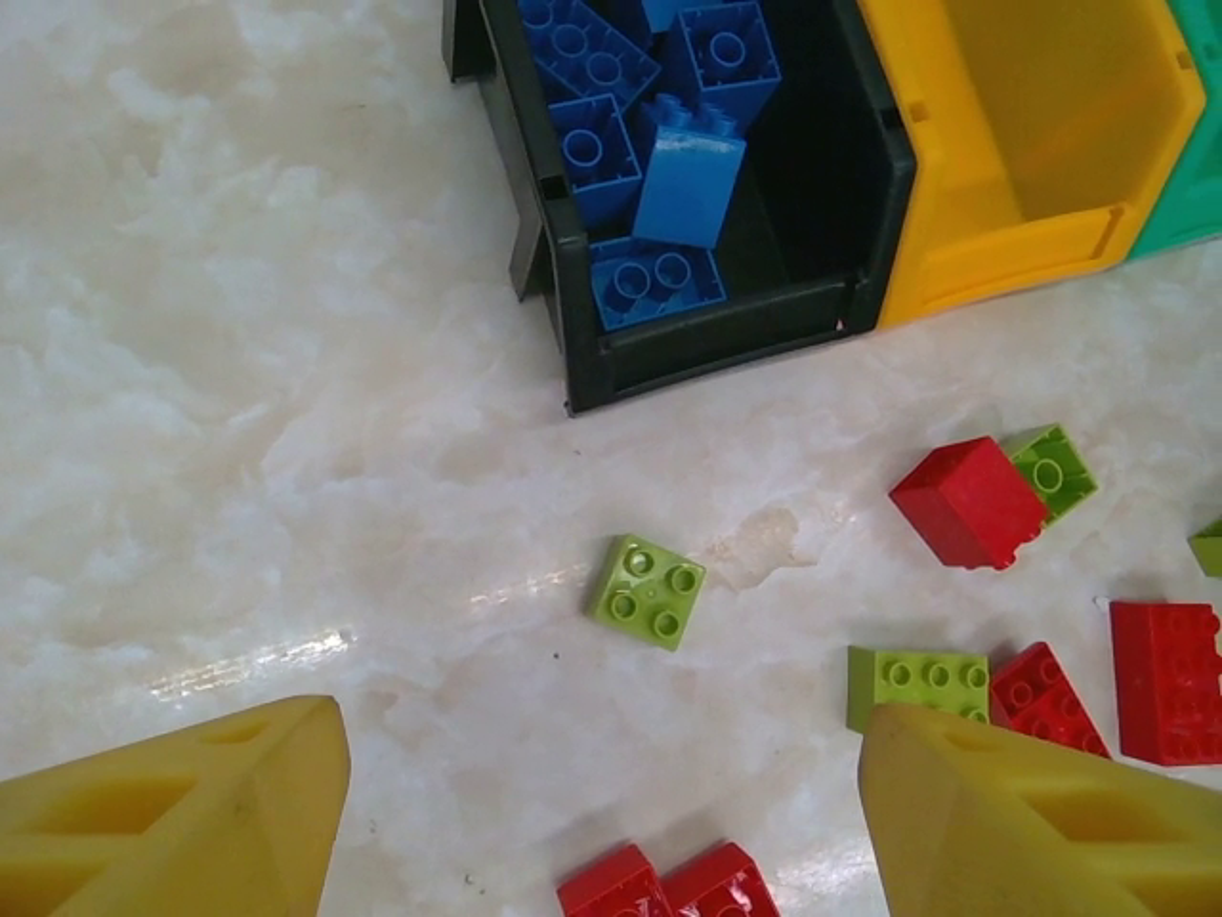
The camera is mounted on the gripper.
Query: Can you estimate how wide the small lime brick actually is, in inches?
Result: 1.4 in
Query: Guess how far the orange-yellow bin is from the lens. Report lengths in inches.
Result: 10.9 in
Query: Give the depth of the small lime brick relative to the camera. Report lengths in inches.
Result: 10.2 in
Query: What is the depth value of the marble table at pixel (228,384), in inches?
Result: 10.2 in
